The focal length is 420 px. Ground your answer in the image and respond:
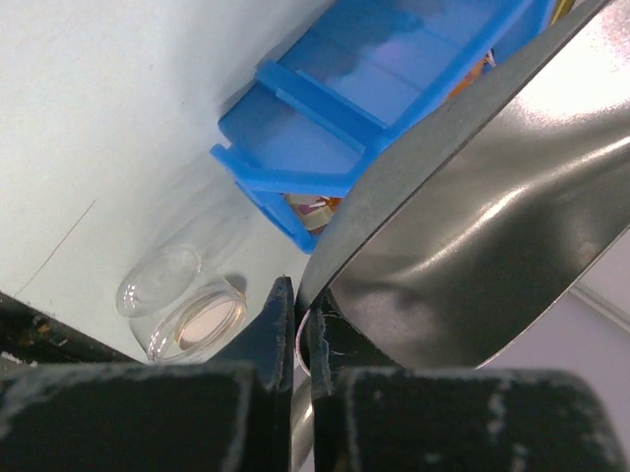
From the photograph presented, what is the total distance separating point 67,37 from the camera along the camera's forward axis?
0.186 meters

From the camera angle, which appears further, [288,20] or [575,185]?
[288,20]

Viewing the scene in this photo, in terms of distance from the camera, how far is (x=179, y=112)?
0.257 metres

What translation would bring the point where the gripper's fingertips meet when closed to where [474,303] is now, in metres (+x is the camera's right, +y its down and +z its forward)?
(0.066, 0.008, 0.014)

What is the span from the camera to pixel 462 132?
9.5cm

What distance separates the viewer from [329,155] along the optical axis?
0.814 feet

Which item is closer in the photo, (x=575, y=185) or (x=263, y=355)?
(x=263, y=355)

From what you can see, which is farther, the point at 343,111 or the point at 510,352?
the point at 510,352

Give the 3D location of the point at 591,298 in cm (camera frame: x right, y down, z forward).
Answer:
(61.7, 14.0, 94.3)

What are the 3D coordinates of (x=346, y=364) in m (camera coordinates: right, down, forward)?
(0.006, 0.023, 0.077)

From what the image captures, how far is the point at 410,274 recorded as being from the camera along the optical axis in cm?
16.5

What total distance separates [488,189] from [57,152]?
0.208m

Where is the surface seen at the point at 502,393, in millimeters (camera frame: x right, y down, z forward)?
(15, 12, 33)

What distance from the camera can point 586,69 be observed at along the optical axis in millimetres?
135

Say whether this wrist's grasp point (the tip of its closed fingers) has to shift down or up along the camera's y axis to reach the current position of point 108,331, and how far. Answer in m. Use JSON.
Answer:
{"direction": "down", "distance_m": 0.060}

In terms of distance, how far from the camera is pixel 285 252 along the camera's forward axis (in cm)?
49.2

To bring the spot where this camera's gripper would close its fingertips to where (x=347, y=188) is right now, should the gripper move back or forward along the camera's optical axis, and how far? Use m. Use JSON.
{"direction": "forward", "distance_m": 0.085}

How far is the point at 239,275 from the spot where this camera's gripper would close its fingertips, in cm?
30.5

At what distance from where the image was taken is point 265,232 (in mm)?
427

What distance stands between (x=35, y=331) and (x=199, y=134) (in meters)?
0.181

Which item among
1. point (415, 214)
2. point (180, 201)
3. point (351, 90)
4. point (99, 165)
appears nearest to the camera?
point (415, 214)

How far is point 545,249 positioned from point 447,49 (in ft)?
0.485

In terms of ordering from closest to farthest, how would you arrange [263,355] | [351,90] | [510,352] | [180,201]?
[263,355], [351,90], [180,201], [510,352]

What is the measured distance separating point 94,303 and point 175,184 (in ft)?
0.355

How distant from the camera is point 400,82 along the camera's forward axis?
0.839ft

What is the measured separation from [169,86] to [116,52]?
38mm

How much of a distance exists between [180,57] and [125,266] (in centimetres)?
15.6
